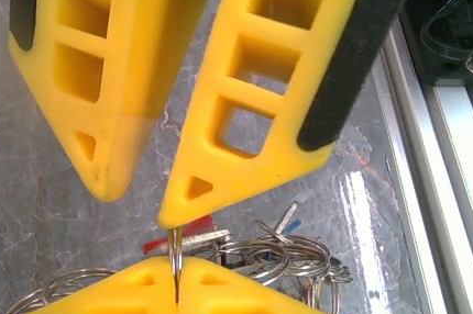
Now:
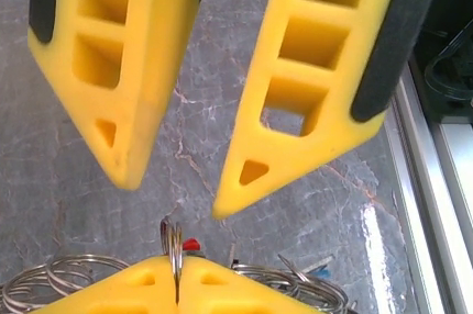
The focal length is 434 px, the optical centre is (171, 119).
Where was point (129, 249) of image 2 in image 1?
[114, 225]
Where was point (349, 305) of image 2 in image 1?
[343, 275]
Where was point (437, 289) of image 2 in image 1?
[431, 255]
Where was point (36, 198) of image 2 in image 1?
[15, 173]
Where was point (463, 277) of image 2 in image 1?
[457, 242]
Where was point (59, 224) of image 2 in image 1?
[40, 200]
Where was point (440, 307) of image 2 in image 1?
[434, 273]
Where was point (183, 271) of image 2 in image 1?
on the gripper
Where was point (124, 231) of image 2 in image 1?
[109, 205]
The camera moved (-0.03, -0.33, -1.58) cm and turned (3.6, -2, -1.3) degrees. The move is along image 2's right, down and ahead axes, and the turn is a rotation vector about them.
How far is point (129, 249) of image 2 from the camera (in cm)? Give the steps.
In image 1: (114, 225)
Lens distortion: small
Corrected for the turn = (114, 225) rotated by (-3.6, 2, 1.3) degrees = (126, 253)
Disparity in y = 253 − 249 = 4 px, too small to triangulate
Depth ≈ 27.1 cm
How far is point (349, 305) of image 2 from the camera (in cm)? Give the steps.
In image 1: (343, 275)
Lens distortion: small
Corrected for the turn = (343, 275) rotated by (-3.6, 2, 1.3) degrees = (361, 313)
Disparity in x = 361 − 349 = 12 px
Pixels from centre = 361 − 171 = 190 px
Depth = (focal length × move right − pixels from centre × move ahead) / disparity = (434 × (-0.03) − 190 × (-1.58)) / 12 = (-13.02 − (-300.2)) / 12 = 287.18 / 12 = 23.9 cm
